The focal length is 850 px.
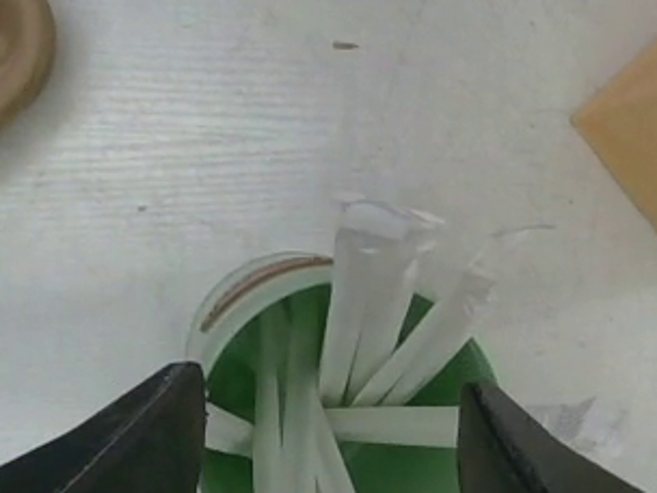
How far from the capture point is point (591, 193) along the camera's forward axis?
0.44 m

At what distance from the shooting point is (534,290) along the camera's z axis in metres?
0.43

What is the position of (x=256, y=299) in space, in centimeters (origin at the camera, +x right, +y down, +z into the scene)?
(-2.2, 1.6, 26.0)

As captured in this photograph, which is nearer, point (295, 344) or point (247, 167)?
point (295, 344)

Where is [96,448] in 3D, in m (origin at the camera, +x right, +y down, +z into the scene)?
(-0.028, 0.025, 0.103)

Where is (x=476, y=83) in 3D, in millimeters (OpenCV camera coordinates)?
(74, -81, 425)

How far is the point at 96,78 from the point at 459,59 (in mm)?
174

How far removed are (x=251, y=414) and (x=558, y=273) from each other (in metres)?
0.20

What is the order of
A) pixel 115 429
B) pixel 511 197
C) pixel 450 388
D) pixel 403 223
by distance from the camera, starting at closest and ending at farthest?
pixel 115 429, pixel 403 223, pixel 450 388, pixel 511 197

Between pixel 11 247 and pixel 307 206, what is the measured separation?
0.453 ft

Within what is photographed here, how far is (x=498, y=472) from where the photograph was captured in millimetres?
103

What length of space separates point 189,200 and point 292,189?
0.05m

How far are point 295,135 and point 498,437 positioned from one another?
31.7cm

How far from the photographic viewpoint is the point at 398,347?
0.28 meters

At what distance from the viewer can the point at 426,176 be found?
1.388 feet

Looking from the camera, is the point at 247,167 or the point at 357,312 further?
the point at 247,167

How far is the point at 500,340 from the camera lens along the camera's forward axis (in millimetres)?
432

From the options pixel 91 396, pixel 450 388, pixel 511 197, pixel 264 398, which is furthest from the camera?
pixel 511 197

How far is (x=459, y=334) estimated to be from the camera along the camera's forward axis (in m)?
0.25

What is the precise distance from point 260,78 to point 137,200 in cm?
8.1

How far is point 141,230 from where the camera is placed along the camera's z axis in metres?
0.40

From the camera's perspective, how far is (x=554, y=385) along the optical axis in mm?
437
